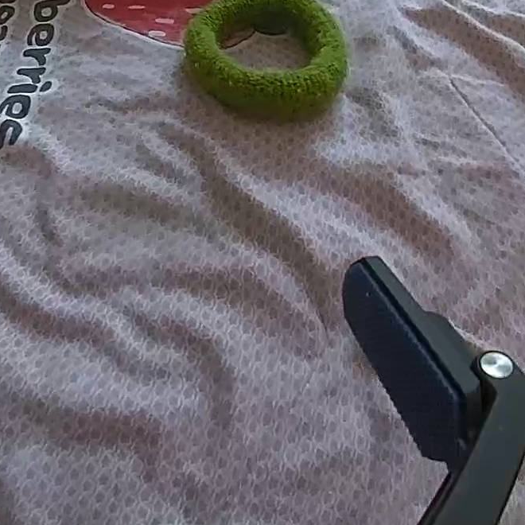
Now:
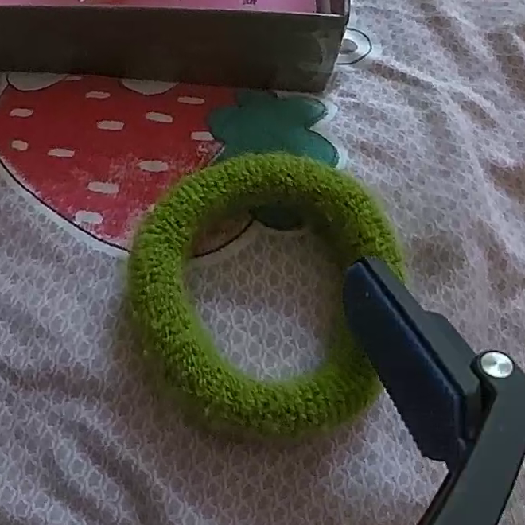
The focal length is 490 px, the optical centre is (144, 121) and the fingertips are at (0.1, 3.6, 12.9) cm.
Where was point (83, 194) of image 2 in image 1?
[152, 24]
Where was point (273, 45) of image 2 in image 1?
out of view
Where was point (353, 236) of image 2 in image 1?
[315, 33]
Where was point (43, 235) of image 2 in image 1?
[129, 42]
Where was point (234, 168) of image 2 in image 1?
out of view
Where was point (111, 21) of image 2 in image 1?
out of view
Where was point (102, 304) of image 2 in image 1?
[169, 67]
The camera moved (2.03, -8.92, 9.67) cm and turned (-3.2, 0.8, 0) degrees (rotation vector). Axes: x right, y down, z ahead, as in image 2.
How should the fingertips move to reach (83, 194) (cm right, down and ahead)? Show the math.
Same point in image 1: (152, 24)
Lens distortion: small
Corrected for the turn = (152, 24) rotated by (3.2, -0.8, 0) degrees = (145, -5)
Disparity in y = -5 − 194 = -199 px
Pixels from centre = -5 − 121 = -126 px
Depth = (focal length × move down − pixels from centre × move ahead) ÷ disparity = (490 × (-8.92) − (-126) × 9.67) ÷ (-199) = (-4370.8 − (-1218.42)) ÷ (-199) = -3152.38 ÷ (-199) = 15.8 cm
Right of the camera = (x − centre x) × depth ÷ focal length = (83 − 144) × 15.8 ÷ 490 = -2.0 cm
Down from the camera = (y − centre y) × depth ÷ focal length = (194 − 121) × 15.8 ÷ 490 = 2.4 cm
Offset = (right, down, depth) − fingertips = (-2.0, 2.4, 15.8) − (0.1, 3.6, 12.9) = (-2.1, -1.2, 2.9) cm
Between the fingers? no
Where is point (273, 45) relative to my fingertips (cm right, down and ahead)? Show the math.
Same point in image 1: out of view, so can't triangulate
Depth by eye ≈ 15.7 cm
Right of the camera ≈ 4.3 cm
Down from the camera ≈ -2.5 cm
Offset = (right, down, depth) − fingertips = (4.3, -2.5, 15.7) − (0.1, 3.6, 12.9) = (4.2, -6.1, 2.8) cm
Between the fingers? no
